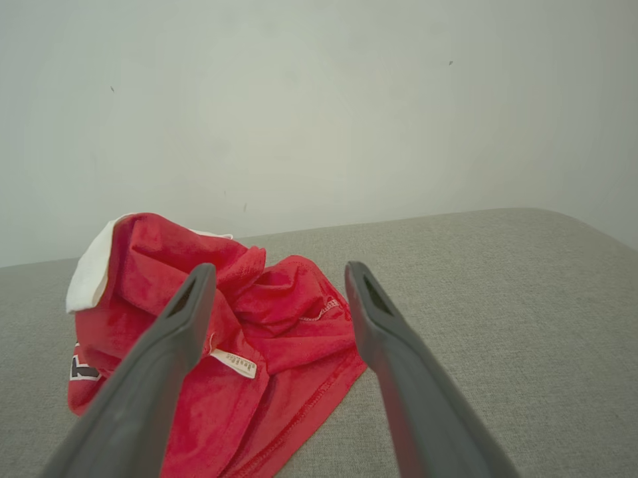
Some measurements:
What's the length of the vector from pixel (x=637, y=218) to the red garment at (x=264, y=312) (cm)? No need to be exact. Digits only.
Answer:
77
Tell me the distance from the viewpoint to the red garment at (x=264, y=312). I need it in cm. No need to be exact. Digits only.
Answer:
26
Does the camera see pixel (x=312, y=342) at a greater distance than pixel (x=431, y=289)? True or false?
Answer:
false
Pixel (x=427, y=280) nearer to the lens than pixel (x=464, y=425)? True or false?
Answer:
false
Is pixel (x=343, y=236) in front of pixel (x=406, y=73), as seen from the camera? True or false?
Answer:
true
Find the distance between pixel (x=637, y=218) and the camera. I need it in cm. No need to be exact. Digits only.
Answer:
65
